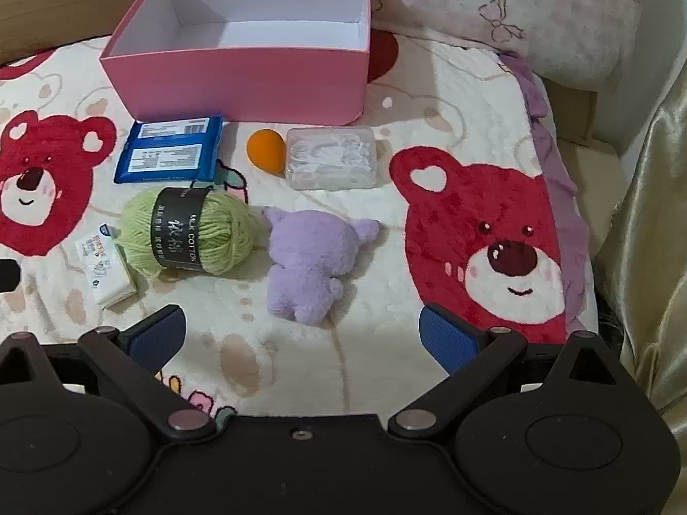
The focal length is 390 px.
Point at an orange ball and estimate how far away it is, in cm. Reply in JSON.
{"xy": [266, 146], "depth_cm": 38.7}
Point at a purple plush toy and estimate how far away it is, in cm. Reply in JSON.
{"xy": [315, 246], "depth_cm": 32.7}
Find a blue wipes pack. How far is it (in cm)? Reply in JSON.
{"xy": [180, 148], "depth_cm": 40.8}
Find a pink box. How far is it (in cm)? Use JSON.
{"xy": [226, 50], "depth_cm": 33.9}
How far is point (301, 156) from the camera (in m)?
0.390
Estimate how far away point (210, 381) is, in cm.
30.7
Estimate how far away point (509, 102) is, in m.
0.418
